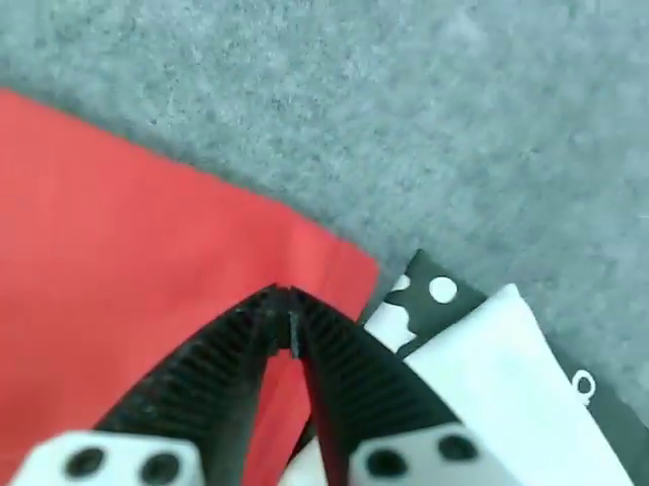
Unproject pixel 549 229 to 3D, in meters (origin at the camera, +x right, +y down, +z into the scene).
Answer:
(0.097, -0.003, 0.195)

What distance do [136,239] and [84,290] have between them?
0.024 meters

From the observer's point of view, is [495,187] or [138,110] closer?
[138,110]

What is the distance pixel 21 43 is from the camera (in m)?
0.147

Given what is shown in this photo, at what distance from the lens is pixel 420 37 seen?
0.171m

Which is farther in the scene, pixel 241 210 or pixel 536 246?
pixel 536 246

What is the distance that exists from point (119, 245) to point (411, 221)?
108 mm

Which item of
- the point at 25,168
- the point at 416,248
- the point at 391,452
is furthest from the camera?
the point at 416,248

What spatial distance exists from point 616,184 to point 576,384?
88 mm

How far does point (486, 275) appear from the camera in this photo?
193 millimetres

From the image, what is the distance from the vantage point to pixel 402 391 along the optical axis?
3.64 inches

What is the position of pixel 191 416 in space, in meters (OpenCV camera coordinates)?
(-0.023, 0.033, 0.085)

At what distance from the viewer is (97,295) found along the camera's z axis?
0.157m

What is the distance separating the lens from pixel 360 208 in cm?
17.8

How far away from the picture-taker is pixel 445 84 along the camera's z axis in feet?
0.577

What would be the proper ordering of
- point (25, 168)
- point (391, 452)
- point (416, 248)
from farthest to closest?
point (416, 248) > point (25, 168) > point (391, 452)

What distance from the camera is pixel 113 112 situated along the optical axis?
155mm

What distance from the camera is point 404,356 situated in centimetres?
17.7

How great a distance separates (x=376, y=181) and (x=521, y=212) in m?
0.064

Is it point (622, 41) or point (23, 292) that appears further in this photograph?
point (622, 41)

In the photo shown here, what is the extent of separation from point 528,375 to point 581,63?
0.124 m

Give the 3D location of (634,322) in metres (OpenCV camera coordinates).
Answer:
(0.144, 0.039, 0.211)

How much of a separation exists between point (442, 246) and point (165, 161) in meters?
0.111
